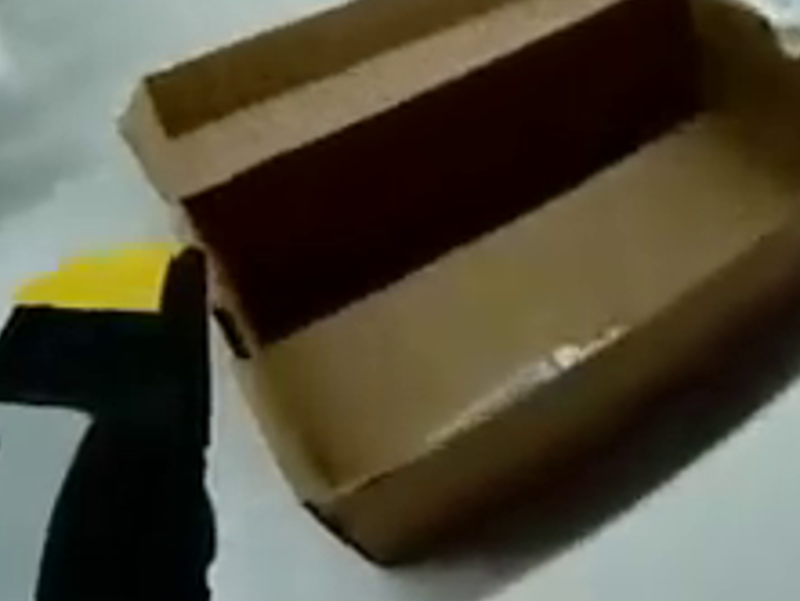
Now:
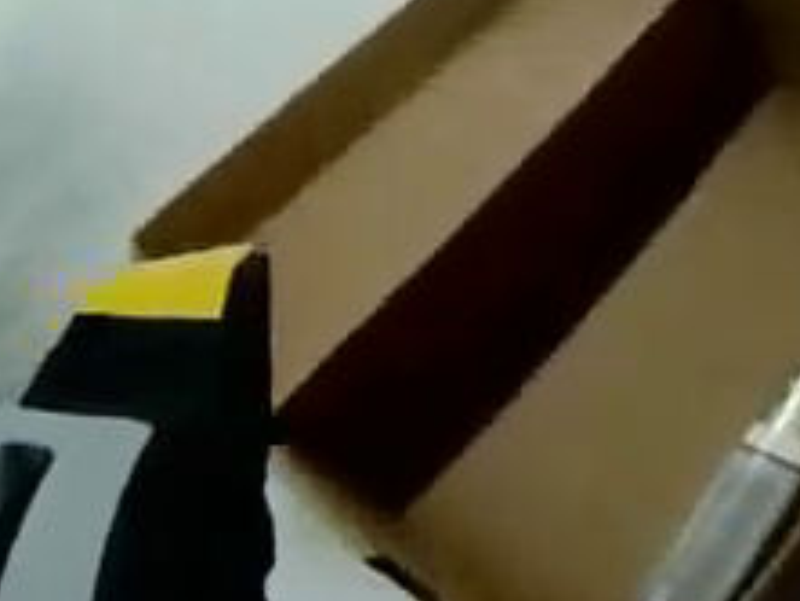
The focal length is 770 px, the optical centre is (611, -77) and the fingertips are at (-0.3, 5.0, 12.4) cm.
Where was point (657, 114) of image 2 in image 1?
[583, 91]
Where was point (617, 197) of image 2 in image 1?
[531, 147]
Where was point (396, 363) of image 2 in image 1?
[296, 228]
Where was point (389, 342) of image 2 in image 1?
[287, 203]
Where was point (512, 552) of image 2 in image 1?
[337, 393]
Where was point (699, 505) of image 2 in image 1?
[495, 392]
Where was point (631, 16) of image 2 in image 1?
[573, 11]
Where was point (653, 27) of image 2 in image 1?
[585, 20]
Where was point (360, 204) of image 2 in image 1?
[319, 115]
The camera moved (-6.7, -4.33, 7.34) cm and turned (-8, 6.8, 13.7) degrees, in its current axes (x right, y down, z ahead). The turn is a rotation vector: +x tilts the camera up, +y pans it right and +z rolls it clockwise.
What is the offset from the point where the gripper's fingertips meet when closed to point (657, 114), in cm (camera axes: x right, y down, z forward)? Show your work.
In image 1: (583, 91)
Lens distortion: small
Corrected for the turn = (583, 91) rotated by (8, -6.8, -13.7) degrees = (521, -5)
Disparity in x = 521 - 657 = -136 px
Pixels from centre = 521 - 611 = -90 px
Depth = (focal length * move right - pixels from centre * move ahead) / disparity = (770 * (-6.7) - (-90) * 7.34) / (-136) = (-5159 - (-660.6)) / (-136) = -4498.4 / (-136) = 33.1 cm
Right of the camera: about 2.0 cm
Down from the camera: about 8.4 cm
Offset = (right, down, depth) - fingertips = (2.0, 8.4, 33.1) - (-0.3, 5.0, 12.4) = (2.3, 3.4, 20.7) cm
Would closing now pinch that exact spot? no
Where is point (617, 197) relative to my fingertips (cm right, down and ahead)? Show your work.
In image 1: (531, 147)
Lens distortion: small
Corrected for the turn = (531, 147) rotated by (8, -6.8, -13.7) degrees = (484, 61)
Disparity in y = 61 - 197 = -136 px
Pixels from centre = 61 - (-77) = 138 px
Depth = (focal length * move down - pixels from centre * move ahead) / disparity = (770 * (-4.33) - 138 * 7.34) / (-136) = (-3334.1 - 1012.92) / (-136) = -4347.02 / (-136) = 32.0 cm
Right of the camera: about 0.2 cm
Down from the camera: about 11.9 cm
Offset = (right, down, depth) - fingertips = (0.2, 11.9, 32.0) - (-0.3, 5.0, 12.4) = (0.5, 6.9, 19.6) cm
Would closing now pinch that exact spot? no
